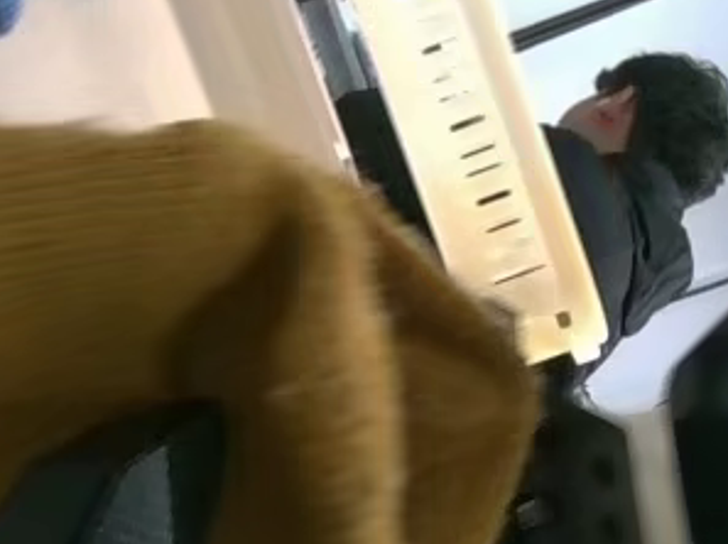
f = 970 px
depth of the spot at (x=40, y=305)
In millimetres, please. Format: JSON
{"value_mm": 89}
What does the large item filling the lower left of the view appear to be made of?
Soft brown fabric
The spot at (x=341, y=523) closer than 50 mm to the lens? Format: JSON
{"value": false}
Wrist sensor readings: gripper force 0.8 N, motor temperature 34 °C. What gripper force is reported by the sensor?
The reported gripper force is 0.8 N.
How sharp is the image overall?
Rather blurry
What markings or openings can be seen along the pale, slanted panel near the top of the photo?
The panel has a row of short, dark, slit-like marks along its length.
Depth of the spot at (x=672, y=496) minus depth of the spot at (x=471, y=452), in millimetres? Format: JSON
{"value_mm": 35}
Distance from camera to the spot at (x=167, y=530): does it exceed 38 mm? Format: JSON
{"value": true}
